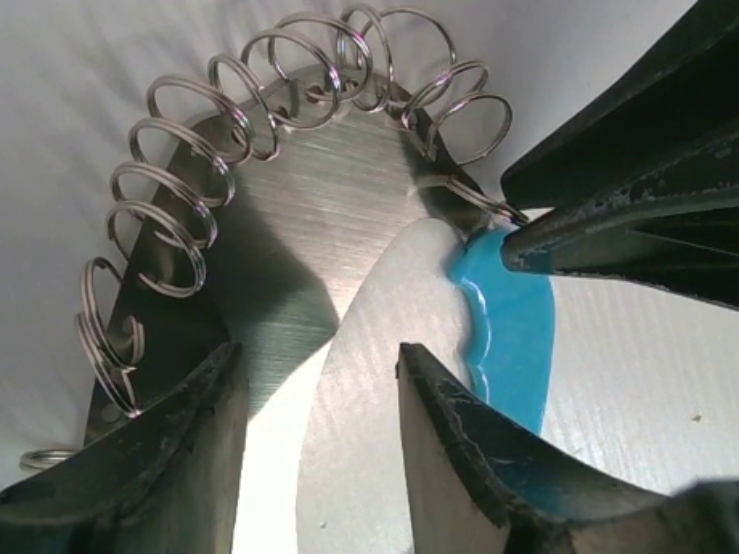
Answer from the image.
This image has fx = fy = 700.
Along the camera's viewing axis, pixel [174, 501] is 0.077 metres out.
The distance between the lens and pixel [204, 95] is 0.142 metres.
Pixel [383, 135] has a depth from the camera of 0.165 metres.
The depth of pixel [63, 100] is 0.129 metres.
